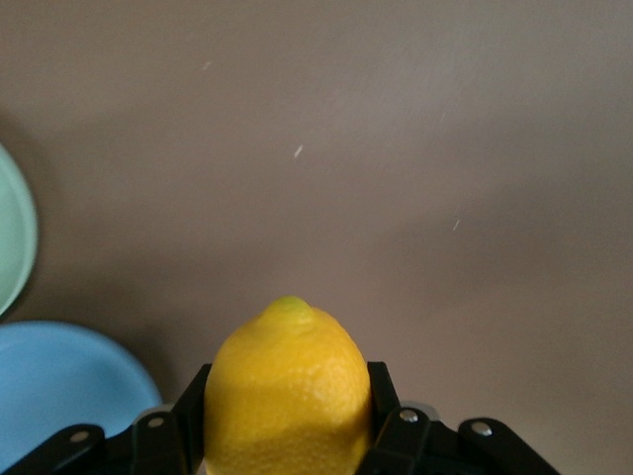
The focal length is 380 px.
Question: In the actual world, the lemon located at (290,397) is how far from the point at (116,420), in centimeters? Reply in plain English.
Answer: Straight line: 30.7 cm.

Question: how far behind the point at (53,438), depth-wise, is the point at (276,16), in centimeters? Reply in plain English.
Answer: By about 20.5 cm.

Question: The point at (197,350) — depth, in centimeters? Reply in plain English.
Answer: 34.4 cm from the camera.

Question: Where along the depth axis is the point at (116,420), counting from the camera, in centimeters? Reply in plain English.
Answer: Its depth is about 33.9 cm.

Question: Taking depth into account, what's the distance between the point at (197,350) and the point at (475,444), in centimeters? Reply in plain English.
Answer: Just about 29.2 cm.

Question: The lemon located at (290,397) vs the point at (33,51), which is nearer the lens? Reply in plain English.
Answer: Pretty sure it's the lemon located at (290,397).

